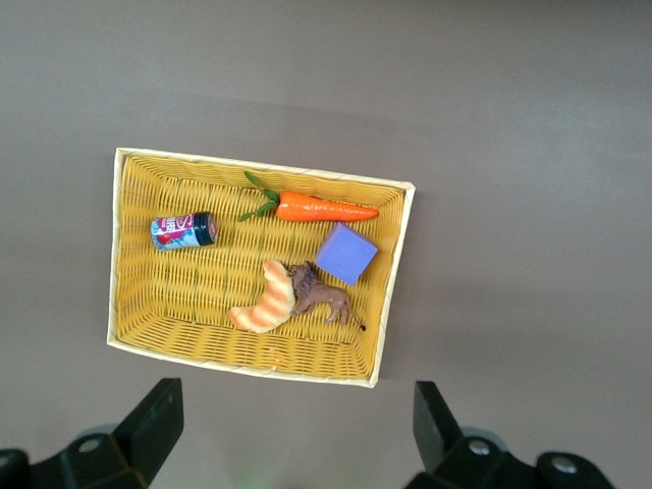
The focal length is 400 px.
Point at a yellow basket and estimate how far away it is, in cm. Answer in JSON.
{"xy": [173, 297], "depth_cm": 60.4}
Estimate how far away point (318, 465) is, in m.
0.65
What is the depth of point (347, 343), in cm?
60.8
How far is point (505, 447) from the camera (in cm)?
63.1
